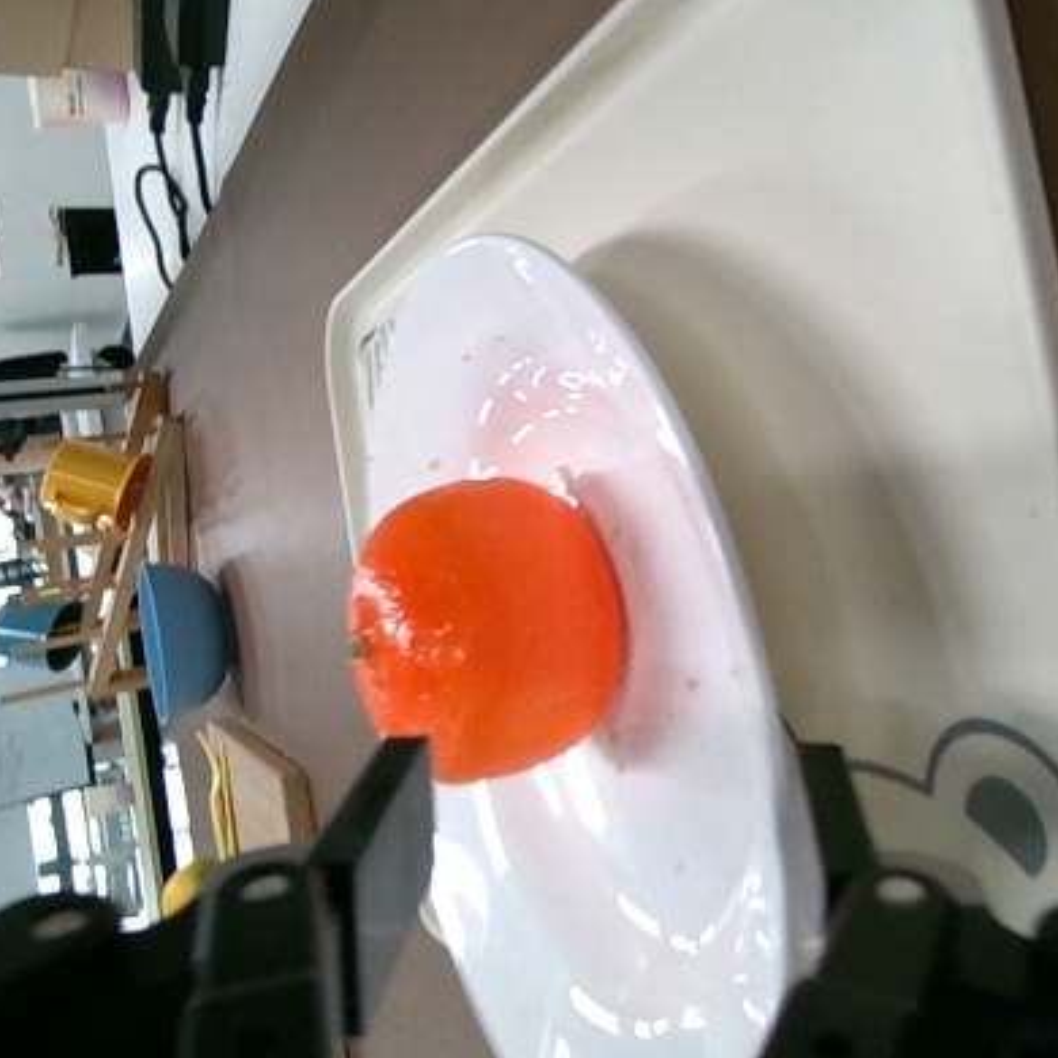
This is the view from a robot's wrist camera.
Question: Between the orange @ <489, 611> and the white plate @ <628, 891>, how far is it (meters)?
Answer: 0.087 m

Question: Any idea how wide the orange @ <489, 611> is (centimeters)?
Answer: 6.3 cm

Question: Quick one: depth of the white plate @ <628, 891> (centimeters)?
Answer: 26.4 cm

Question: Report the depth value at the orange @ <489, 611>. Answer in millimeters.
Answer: 234 mm

